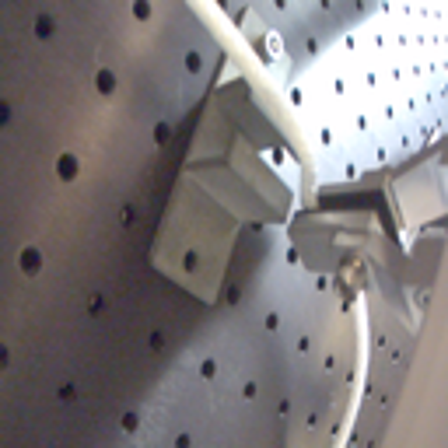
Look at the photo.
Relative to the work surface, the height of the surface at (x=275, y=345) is 0 millimetres.
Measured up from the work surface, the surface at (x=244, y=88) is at 24 millimetres.
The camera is 115 millimetres above the work surface.
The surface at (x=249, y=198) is 22 millimetres above the work surface.
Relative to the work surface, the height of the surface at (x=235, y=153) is 29 millimetres.
